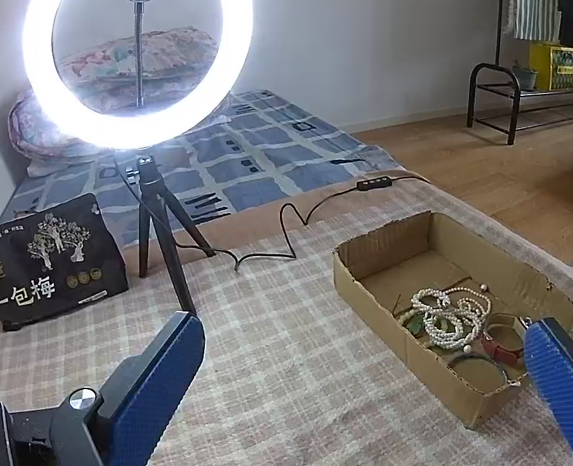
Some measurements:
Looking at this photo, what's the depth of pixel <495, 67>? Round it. Roughly 1.6 m.
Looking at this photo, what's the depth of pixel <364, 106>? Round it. Roughly 1.9 m.
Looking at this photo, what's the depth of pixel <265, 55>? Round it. Roughly 1.6 m.
